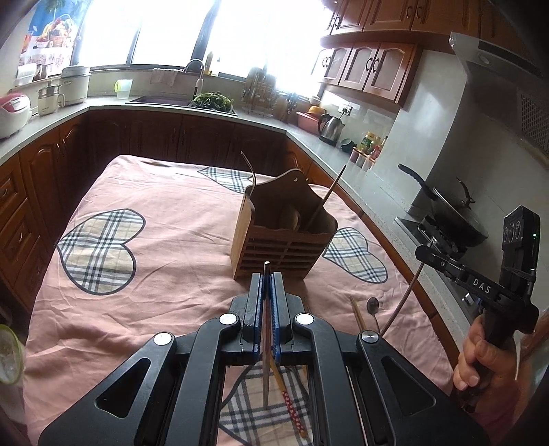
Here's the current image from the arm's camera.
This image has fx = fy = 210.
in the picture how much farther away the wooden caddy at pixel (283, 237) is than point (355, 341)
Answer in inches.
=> 9.9 in
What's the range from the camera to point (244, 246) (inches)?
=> 12.2 in
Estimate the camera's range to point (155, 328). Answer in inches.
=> 9.1 in
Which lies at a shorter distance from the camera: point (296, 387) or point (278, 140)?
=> point (296, 387)
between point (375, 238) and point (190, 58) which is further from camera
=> point (190, 58)
